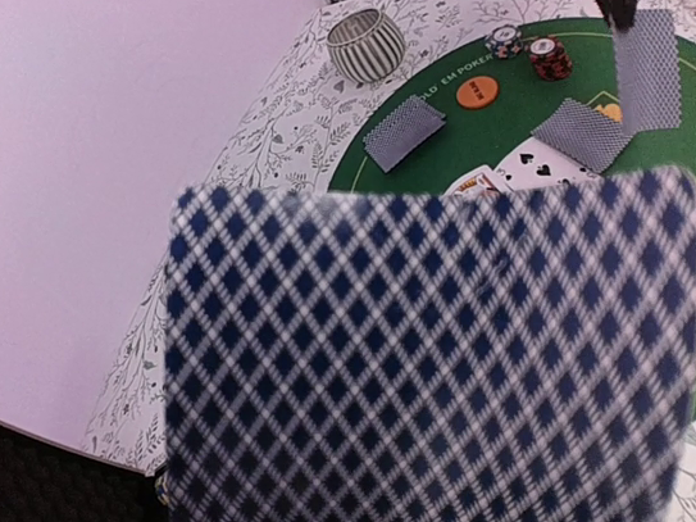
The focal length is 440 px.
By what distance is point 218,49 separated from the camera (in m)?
0.649

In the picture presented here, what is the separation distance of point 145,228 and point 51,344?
0.724 feet

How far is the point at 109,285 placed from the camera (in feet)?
1.862

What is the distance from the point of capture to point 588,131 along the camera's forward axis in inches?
13.64

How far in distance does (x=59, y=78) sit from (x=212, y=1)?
29.4cm

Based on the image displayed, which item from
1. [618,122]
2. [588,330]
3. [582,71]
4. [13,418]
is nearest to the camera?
[588,330]

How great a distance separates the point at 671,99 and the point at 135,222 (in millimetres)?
643

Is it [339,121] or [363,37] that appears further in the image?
[339,121]

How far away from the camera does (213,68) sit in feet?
2.124

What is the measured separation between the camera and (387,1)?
662 millimetres

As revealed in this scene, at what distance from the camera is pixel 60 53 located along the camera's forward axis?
0.453 m

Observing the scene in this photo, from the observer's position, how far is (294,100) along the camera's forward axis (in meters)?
0.645

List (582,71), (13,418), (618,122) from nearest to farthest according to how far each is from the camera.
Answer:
(618,122), (582,71), (13,418)

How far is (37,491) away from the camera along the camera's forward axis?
0.262 meters

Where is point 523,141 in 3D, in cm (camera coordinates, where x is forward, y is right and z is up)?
(38.3, 16.8, 11.2)

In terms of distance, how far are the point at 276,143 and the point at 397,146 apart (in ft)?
0.729

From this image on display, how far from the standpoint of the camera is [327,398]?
49 millimetres

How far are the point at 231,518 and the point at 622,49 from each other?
0.292m

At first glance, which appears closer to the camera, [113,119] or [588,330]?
[588,330]

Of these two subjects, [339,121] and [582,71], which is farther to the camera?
[339,121]

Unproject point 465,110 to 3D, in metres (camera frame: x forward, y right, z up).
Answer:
(0.443, 0.128, 0.162)

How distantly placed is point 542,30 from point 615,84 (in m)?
0.136

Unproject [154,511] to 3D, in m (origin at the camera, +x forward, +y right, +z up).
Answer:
(0.358, -0.191, -0.250)
